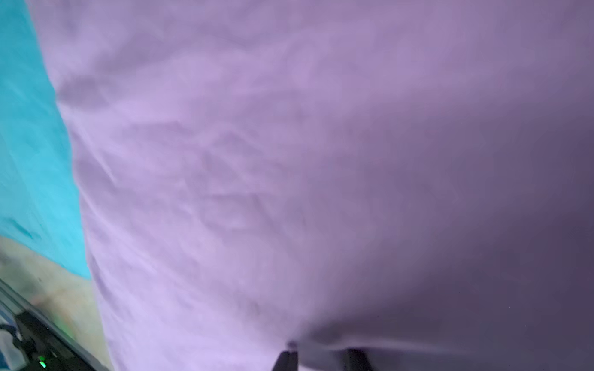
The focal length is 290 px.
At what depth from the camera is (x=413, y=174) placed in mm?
60

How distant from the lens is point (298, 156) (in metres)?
0.071

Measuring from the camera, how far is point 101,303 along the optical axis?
155 mm

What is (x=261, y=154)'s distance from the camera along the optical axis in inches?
2.99

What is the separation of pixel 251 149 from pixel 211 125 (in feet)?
0.043

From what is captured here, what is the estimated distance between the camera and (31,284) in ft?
0.884

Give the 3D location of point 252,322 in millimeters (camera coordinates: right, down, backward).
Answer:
(-15, 45, -98)

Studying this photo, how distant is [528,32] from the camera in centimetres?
4.9

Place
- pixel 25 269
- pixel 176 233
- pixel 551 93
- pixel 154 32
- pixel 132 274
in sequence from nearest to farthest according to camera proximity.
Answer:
pixel 551 93 < pixel 154 32 < pixel 176 233 < pixel 132 274 < pixel 25 269

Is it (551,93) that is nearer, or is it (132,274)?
(551,93)

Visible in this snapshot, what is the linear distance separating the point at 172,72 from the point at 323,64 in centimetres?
4.3

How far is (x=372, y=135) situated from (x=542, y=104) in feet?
0.097

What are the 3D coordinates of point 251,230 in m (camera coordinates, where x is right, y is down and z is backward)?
(-0.013, 0.013, -0.085)

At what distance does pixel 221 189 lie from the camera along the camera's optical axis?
0.282ft

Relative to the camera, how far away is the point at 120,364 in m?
0.169

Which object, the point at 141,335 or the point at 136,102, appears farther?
the point at 141,335

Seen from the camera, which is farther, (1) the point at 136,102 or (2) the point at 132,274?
(2) the point at 132,274

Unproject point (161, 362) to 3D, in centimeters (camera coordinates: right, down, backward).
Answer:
(-6.7, 8.2, -13.9)

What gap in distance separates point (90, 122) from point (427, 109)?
0.358ft

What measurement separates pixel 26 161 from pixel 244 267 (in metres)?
0.156

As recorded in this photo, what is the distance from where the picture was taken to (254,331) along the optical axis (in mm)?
98

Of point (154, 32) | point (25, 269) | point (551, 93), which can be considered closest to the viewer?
point (551, 93)

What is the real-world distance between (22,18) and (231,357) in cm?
14.6
